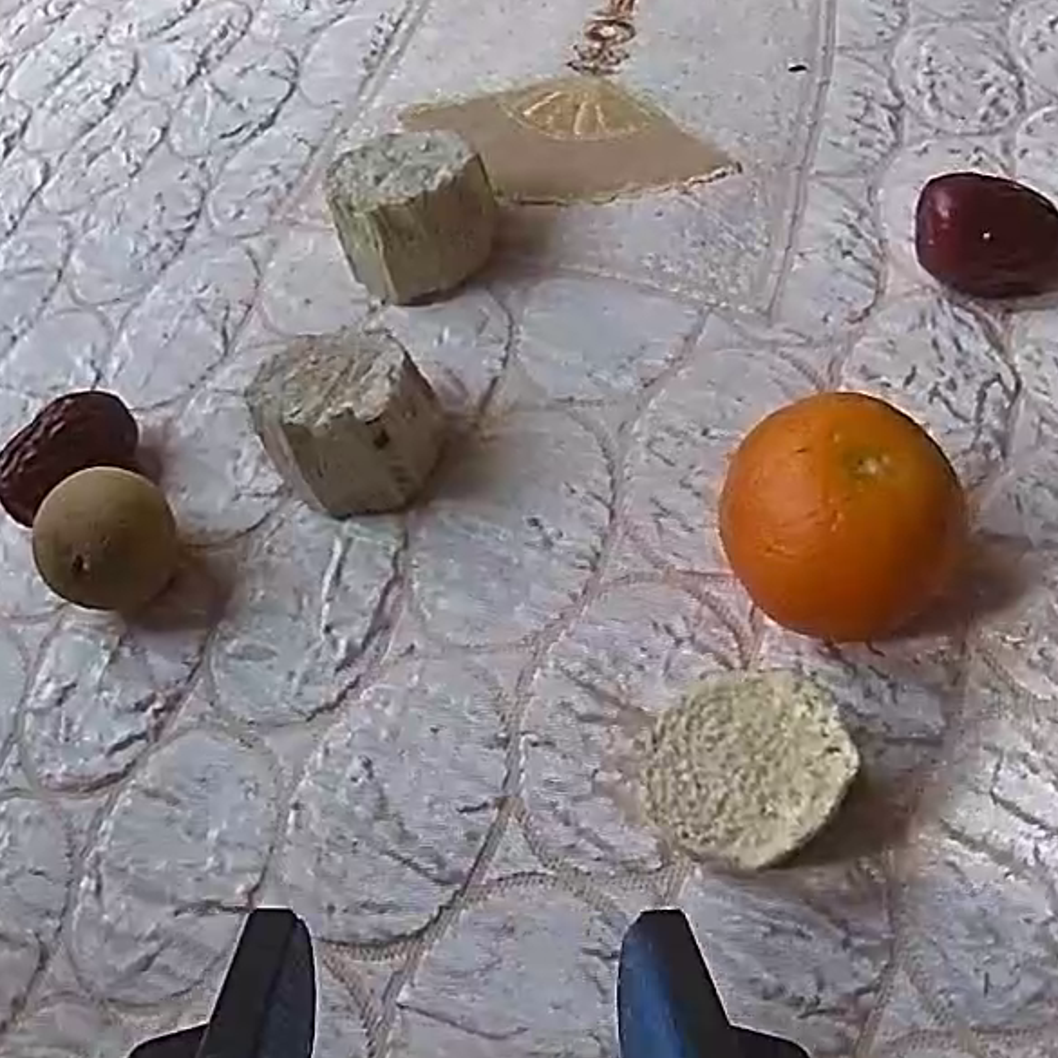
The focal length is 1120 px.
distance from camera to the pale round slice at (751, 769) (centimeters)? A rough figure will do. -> 13 centimeters.
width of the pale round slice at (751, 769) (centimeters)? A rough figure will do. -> 3 centimeters.
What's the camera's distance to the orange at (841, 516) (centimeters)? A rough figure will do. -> 13 centimeters.
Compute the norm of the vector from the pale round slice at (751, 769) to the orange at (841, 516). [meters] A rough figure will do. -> 0.03 meters.
